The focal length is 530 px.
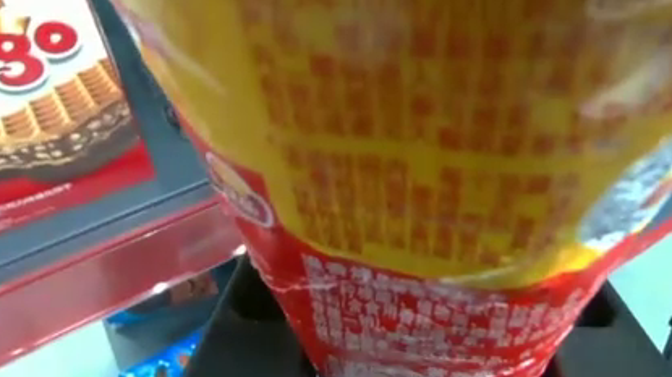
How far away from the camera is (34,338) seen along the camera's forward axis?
0.831ft

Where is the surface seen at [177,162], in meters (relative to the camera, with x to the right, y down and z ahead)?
(-0.080, -0.013, 0.273)

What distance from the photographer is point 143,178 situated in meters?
0.261

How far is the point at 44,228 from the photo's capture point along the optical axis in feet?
0.802

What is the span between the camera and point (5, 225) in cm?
24.0

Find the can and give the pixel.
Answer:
(457, 135)

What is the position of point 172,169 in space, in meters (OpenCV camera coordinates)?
(-0.082, -0.010, 0.270)

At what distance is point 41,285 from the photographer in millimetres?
238

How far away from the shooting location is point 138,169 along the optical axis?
0.836ft

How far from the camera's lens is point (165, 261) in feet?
0.893

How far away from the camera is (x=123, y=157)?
0.248 m
